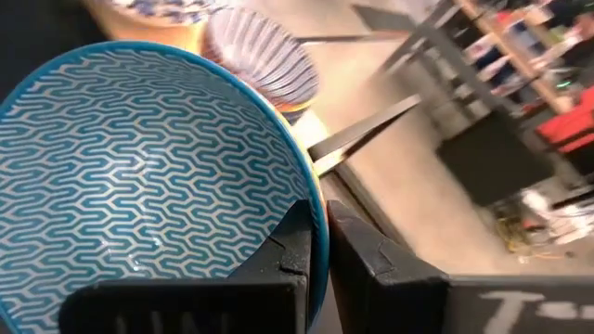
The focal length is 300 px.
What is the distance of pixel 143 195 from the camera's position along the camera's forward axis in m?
0.14

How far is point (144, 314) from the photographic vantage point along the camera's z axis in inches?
1.40

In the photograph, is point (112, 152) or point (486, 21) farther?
point (486, 21)

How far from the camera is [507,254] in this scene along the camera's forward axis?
2.35 m

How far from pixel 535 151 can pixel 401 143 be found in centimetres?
91.4

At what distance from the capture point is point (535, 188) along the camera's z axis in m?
2.75

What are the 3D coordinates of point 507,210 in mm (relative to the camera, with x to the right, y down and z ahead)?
(1854, 376, 2592)

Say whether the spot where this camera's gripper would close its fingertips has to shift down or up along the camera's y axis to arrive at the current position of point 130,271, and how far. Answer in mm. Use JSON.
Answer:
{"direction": "down", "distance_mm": 28}

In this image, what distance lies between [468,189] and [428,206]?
590mm

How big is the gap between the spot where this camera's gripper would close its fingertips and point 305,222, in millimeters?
25

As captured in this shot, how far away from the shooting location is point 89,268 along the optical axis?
5.04 inches

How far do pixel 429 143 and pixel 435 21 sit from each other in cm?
105.1

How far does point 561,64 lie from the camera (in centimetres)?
243.8

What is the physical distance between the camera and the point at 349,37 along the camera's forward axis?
2.87 metres

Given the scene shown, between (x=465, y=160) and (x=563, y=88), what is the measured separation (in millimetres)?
938

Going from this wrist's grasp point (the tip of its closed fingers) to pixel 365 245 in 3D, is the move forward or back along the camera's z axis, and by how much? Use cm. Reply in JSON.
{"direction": "back", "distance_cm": 3.8}

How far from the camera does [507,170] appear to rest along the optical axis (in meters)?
2.22

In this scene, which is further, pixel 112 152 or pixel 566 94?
pixel 566 94

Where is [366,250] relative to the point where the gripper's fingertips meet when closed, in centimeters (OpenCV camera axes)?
(0.6, 0.1, -4.1)

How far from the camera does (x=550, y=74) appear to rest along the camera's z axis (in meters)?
2.36

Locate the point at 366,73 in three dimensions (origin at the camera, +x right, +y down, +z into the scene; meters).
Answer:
(0.638, -0.821, 2.653)

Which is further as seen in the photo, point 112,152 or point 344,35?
point 344,35

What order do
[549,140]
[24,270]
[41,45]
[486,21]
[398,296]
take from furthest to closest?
[549,140], [486,21], [41,45], [24,270], [398,296]

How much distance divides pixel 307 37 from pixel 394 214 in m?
1.57

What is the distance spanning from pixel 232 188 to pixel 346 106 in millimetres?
2196

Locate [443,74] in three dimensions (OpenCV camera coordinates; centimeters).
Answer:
(155.1, -95.7, 310.8)

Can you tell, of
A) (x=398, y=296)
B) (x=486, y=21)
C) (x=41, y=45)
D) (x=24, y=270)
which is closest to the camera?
(x=398, y=296)
